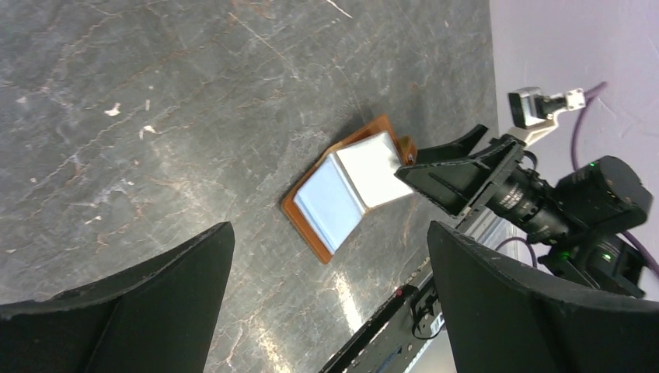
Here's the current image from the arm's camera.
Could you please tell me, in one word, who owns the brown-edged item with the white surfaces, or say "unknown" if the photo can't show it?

Unknown

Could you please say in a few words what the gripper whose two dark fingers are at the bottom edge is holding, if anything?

Nothing, its fingers are empty

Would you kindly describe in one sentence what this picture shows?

A brown-edged item with white and pale blue surfaces lies on a dark, marbled tabletop, with a black robot arm reaching it from the right and two dark gripper fingers in the foreground.

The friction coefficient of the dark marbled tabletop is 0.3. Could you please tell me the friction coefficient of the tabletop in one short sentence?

The tabletop's friction coefficient is 0.3.

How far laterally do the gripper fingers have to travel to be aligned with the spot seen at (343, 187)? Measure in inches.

Approximately 0.5 inches right.

